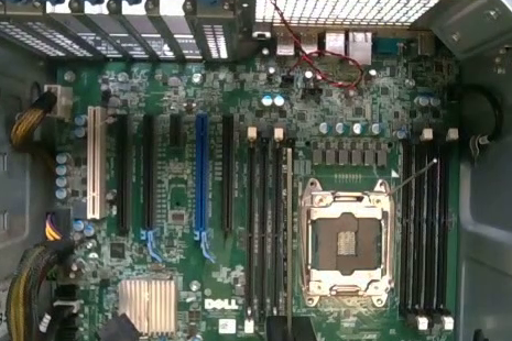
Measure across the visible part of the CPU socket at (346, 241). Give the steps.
True span: about 8.2 cm
Edges: (345, 294), (347, 192)
Span in pixels = sqrt((347 - 345)^2 + (294 - 192)^2) = 102 px
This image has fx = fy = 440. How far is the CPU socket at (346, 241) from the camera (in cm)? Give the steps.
Distance from the camera = focal length * true span / span in pixels = 440 * 8.2 / 102 = 35.4 cm
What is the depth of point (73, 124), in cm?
34.2
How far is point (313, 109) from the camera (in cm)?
34.8
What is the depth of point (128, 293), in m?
0.34
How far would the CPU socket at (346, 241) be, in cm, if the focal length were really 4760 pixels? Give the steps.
Distance from the camera = focal length * true span / span in pixels = 4760 * 8.2 / 102 = 382.7 cm
